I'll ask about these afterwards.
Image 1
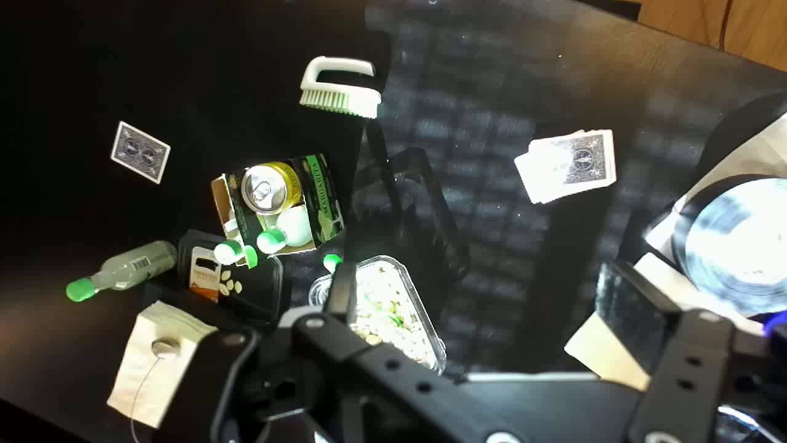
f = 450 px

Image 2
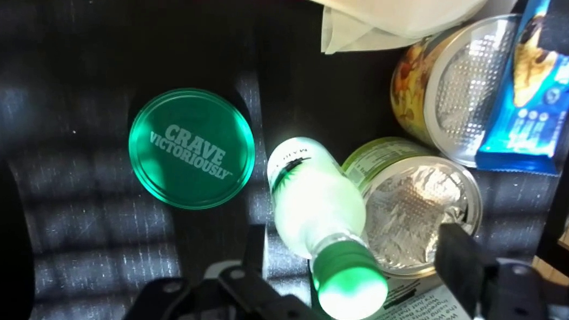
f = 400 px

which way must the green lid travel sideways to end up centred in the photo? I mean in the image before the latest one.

right

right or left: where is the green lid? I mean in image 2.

left

